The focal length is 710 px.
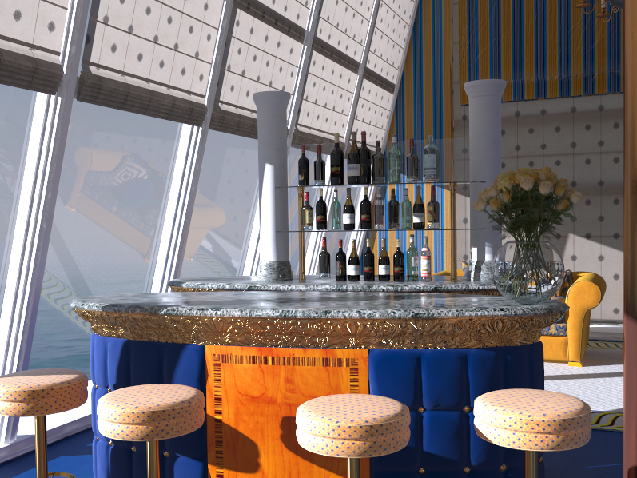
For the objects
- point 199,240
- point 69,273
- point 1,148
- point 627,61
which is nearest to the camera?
point 627,61

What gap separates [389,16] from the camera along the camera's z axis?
856 centimetres

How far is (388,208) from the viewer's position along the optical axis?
176 inches

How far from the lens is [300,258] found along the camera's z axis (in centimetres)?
415

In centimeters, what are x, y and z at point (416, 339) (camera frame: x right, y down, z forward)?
(39, 40, 283)

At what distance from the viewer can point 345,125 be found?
8134 millimetres

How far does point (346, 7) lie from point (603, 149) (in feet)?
11.8

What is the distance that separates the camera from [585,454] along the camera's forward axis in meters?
4.25

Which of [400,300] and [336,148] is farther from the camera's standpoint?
[336,148]

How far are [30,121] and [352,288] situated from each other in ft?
75.1

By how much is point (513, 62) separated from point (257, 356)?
6.94m

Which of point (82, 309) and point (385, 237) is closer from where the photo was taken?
point (82, 309)

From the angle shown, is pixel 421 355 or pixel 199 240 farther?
pixel 199 240

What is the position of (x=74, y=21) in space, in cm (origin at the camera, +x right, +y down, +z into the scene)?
(-137, -122, 398)

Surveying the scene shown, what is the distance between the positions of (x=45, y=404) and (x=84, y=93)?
2.06 metres

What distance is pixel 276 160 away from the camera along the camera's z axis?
4239 mm

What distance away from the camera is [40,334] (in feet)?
80.5

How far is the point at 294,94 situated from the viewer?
675 cm

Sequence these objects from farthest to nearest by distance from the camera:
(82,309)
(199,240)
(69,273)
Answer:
(199,240), (69,273), (82,309)

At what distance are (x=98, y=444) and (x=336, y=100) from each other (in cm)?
518

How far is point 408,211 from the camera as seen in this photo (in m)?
4.00

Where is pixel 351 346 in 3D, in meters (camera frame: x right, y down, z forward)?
(0.13, 0.44, 2.87)

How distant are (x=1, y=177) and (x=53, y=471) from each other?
2151cm
